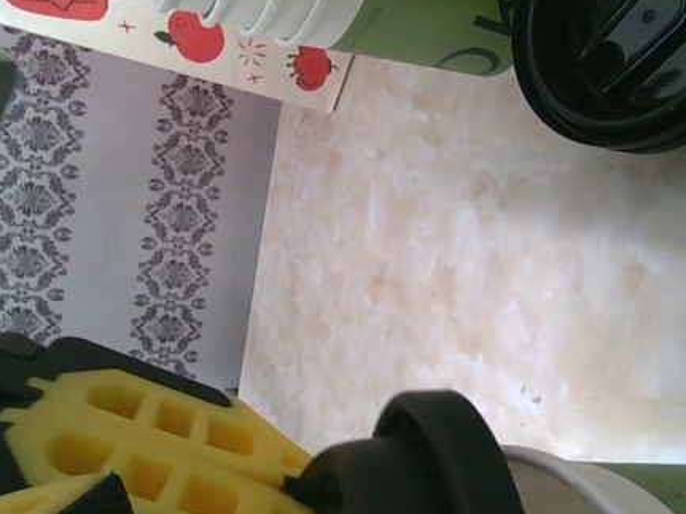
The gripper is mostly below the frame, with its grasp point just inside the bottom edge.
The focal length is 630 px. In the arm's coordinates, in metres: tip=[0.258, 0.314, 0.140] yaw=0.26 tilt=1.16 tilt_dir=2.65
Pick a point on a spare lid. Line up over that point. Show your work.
Spare lid: at (654, 8)
Where the gripper would land: (435, 505)
Gap right in the picture ≈ -0.032 m, ignoring height (the point only appears right of the landing spot because of the viewpoint)
Gap up in the picture ≈ 0.142 m
Picture right, in the arm's axes = (cos(yaw), sin(yaw)) = (cos(0.26), sin(0.26)) = (0.966, 0.257)
Picture up, in the arm's axes = (-sin(yaw), cos(yaw)) = (-0.257, 0.966)
Move = gap right × picture right + gap up × picture up = -0.032 × (0.966, 0.257) + 0.142 × (-0.257, 0.966) = (-0.067, 0.129) m
Target = tip + move = (0.258, 0.314) + (-0.067, 0.129) = (0.191, 0.443) m
Distance to move = √((-0.067)² + 0.129²) = 0.145 m
Lined up before moving (within 0.02 m)? 0.145 ≥ 0.02, so no
